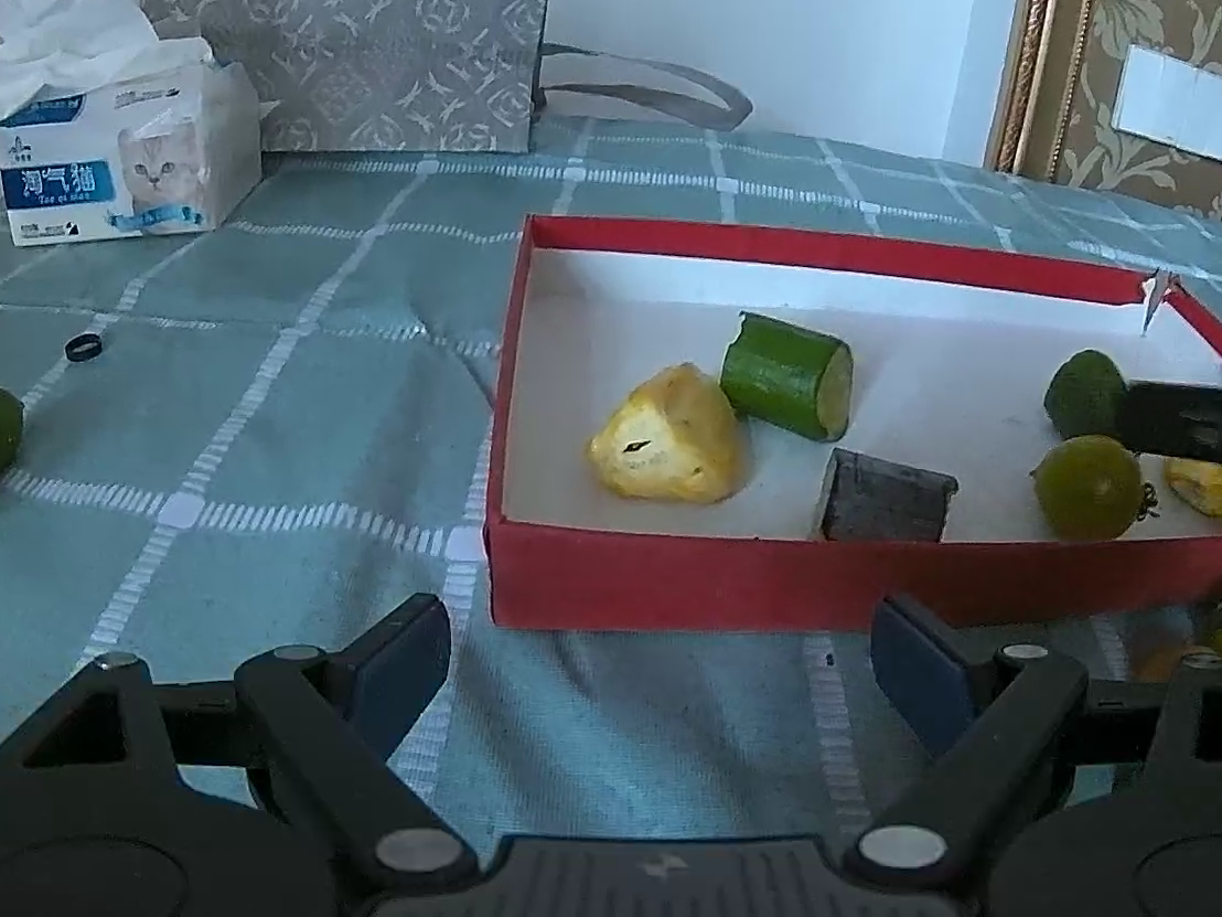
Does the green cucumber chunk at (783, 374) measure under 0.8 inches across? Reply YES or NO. NO
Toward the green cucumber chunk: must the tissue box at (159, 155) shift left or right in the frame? right
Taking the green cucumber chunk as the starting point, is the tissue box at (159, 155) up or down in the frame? up
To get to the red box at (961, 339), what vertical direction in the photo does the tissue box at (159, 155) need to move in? down
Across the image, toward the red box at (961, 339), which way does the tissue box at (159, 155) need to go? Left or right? right
